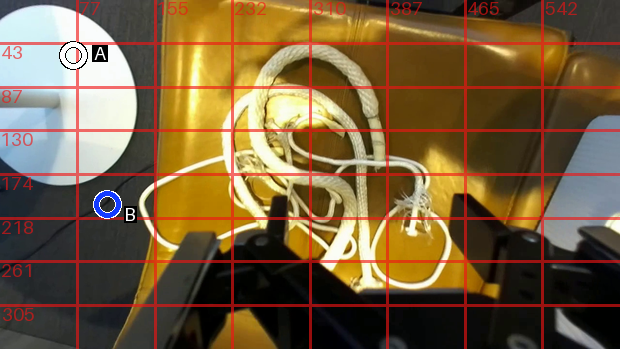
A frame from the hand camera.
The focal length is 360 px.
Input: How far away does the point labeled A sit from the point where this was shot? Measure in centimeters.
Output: 115.3 centimeters.
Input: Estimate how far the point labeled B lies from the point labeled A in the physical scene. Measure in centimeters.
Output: 50.3 centimeters.
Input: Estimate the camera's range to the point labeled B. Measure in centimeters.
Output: 123.5 centimeters.
